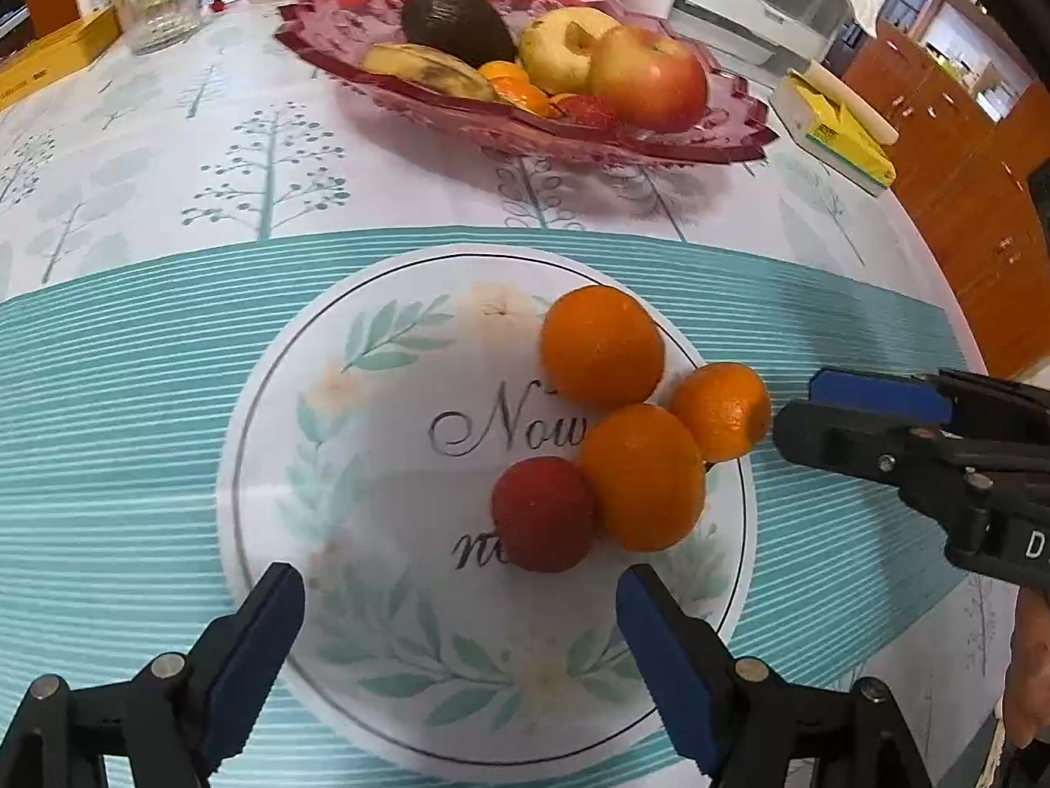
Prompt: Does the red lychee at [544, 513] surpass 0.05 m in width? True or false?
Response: false

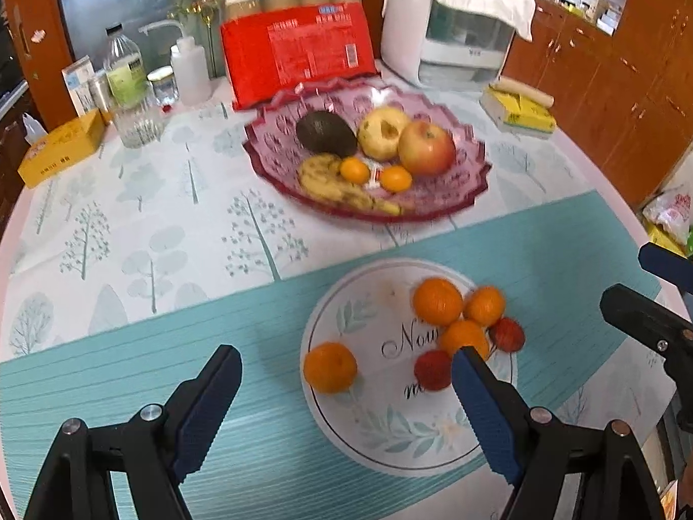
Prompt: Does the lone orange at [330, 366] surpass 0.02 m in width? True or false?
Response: true

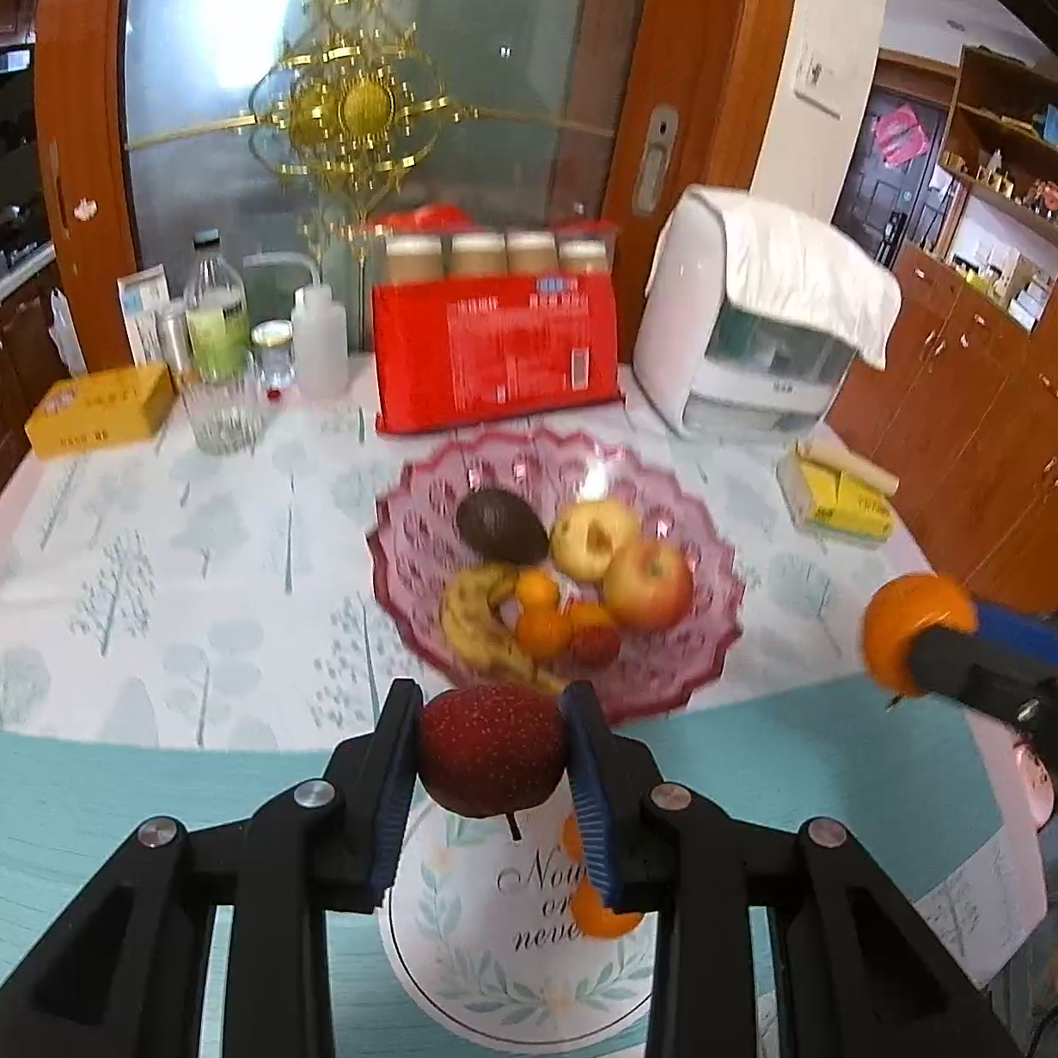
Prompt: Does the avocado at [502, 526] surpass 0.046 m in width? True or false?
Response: true

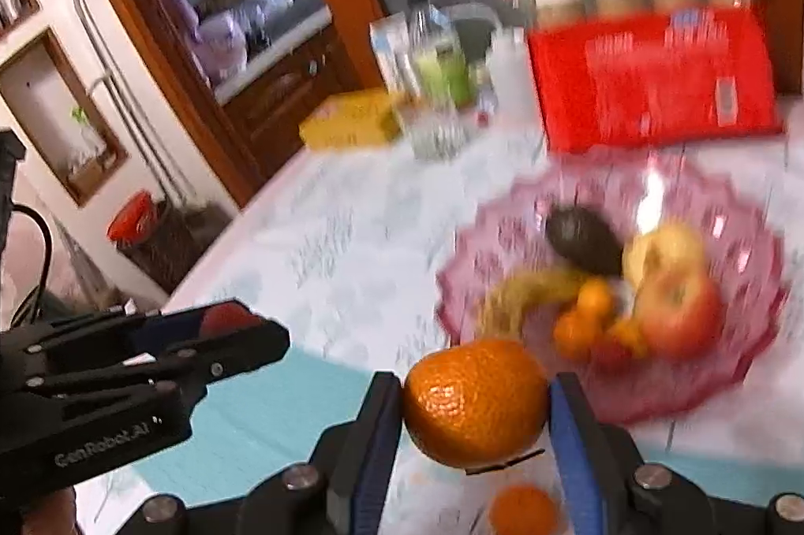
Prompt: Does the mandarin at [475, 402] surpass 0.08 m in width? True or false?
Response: false

